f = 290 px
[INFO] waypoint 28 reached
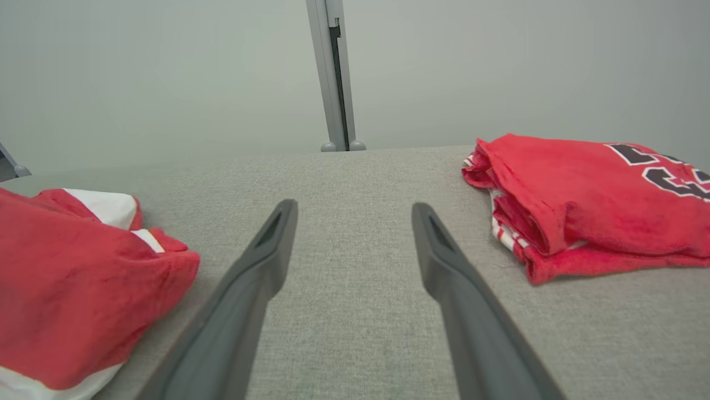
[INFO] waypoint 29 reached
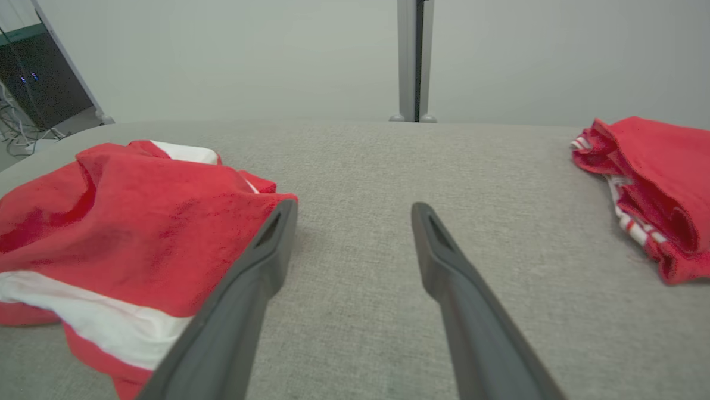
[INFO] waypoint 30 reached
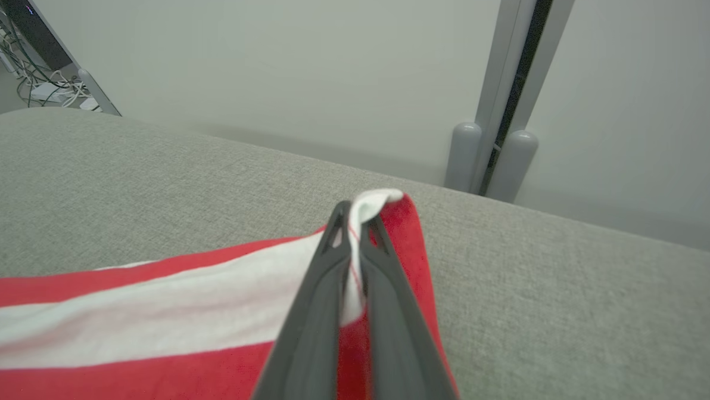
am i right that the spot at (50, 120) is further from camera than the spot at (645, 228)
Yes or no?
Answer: no
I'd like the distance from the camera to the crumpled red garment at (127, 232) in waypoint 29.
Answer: 166 millimeters
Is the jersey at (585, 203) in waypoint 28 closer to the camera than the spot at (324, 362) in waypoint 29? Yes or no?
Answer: no
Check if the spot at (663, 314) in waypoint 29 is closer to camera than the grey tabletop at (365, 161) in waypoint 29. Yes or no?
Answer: yes
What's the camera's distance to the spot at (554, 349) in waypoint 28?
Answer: 164 millimeters
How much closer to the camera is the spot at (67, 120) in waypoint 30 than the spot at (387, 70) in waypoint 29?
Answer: 314 millimeters
